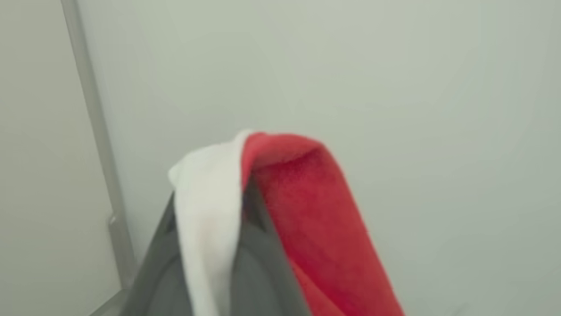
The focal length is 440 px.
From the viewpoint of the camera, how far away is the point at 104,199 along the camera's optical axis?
78.1 centimetres

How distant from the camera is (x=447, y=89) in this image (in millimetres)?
523

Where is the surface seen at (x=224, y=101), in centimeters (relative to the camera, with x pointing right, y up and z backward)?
(-8.5, 8.6, -66.4)

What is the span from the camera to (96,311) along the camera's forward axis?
0.775 m

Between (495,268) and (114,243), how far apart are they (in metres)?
0.605

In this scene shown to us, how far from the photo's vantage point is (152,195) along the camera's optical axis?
2.611ft

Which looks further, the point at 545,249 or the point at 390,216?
the point at 390,216

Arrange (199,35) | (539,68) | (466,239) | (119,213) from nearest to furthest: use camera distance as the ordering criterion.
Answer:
(539,68), (466,239), (199,35), (119,213)

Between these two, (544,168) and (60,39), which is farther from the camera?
(60,39)

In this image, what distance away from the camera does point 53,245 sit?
69.1cm

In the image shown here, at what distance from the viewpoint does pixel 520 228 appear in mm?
537

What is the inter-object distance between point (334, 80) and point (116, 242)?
0.511m

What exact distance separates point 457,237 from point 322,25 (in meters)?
0.299

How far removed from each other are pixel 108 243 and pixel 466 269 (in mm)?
578

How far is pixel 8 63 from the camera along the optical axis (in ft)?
1.978

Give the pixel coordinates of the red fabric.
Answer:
[336,278]

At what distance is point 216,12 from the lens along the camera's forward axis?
620 millimetres

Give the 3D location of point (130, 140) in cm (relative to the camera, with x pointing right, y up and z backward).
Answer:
(-27.3, 3.2, -78.0)
